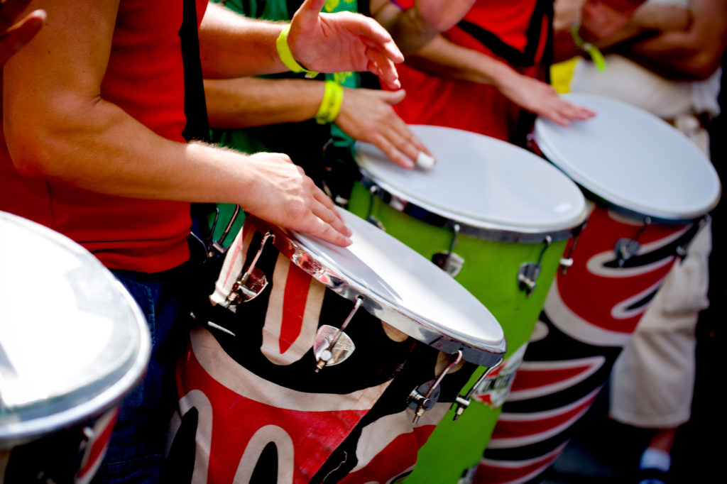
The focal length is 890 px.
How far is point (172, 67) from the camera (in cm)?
105.5
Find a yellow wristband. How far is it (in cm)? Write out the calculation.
Pixel: (290, 55)
Opposite edges: (277, 35), (309, 78)
Apparent size = sqrt((309 - 277)^2 + (78 - 35)^2) = 54 px
Real size ≈ 7.3 cm
Depth = focal length * real size / apparent size = 890 * 7.3 / 54 = 120.3 cm
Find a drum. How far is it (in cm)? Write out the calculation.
Pixel: (602, 271)
Opposite edges: (520, 480), (657, 120)
Apparent size = sqrt((657 - 520)^2 + (480 - 120)^2) = 385 px
Real size ≈ 73.8 cm
Depth = focal length * real size / apparent size = 890 * 73.8 / 385 = 170.6 cm
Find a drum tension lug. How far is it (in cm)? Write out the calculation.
Pixel: (333, 339)
Opposite edges: (315, 372), (362, 296)
Apparent size = sqrt((362 - 315)^2 + (372 - 296)^2) = 89 px
Real size ≈ 10.3 cm
Depth = focal length * real size / apparent size = 890 * 10.3 / 89 = 103.0 cm
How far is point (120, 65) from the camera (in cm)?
99.7
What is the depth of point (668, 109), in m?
2.227
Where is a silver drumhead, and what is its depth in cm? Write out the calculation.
Pixel: (397, 289)
Opposite edges: (255, 221), (505, 347)
Apparent size = sqrt((505 - 255)^2 + (347 - 221)^2) = 280 px
Real size ≈ 33.0 cm
Depth = focal length * real size / apparent size = 890 * 33.0 / 280 = 104.9 cm
